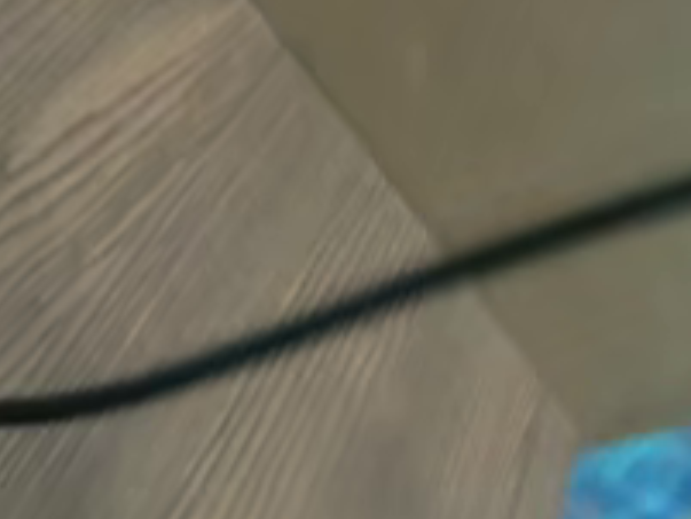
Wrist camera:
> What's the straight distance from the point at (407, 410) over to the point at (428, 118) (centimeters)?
I'd say 18.7 centimeters.
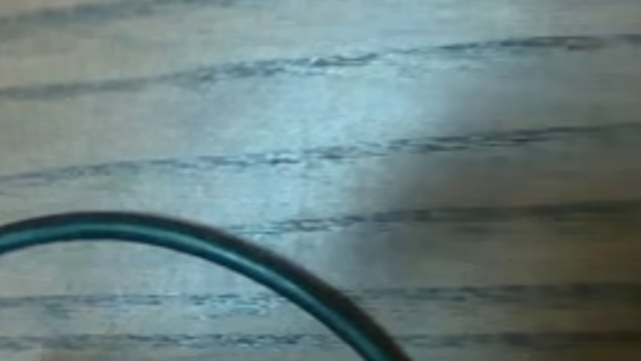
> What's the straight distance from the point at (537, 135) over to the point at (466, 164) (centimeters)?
I'd say 0.9 centimeters.
